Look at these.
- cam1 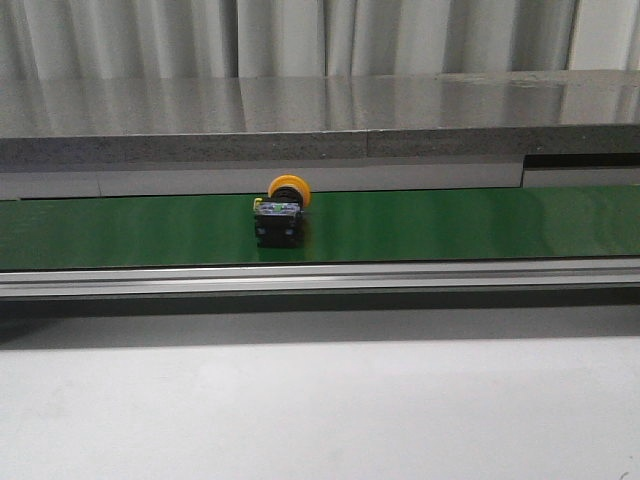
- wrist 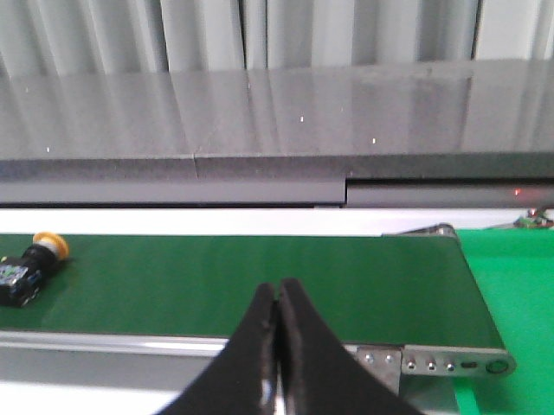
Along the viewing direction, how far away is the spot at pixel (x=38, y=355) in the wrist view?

43.8 centimetres

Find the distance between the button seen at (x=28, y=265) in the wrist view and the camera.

41.3 centimetres

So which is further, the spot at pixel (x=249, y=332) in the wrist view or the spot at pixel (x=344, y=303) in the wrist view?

The spot at pixel (x=344, y=303) in the wrist view

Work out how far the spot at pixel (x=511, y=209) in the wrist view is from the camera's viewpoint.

59.7 centimetres

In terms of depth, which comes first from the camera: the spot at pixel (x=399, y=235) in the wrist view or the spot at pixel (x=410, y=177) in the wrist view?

The spot at pixel (x=399, y=235) in the wrist view

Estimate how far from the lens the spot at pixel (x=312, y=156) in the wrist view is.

59.2 centimetres

